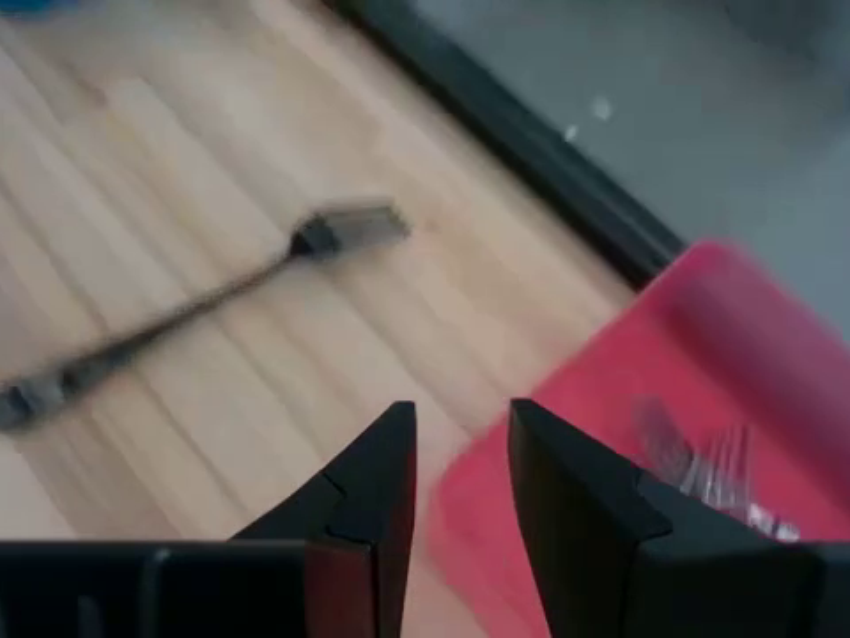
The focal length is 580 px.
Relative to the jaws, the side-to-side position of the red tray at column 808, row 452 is 0.18 metres to the right.
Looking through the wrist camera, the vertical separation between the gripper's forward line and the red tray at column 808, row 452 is 0.10 metres down.
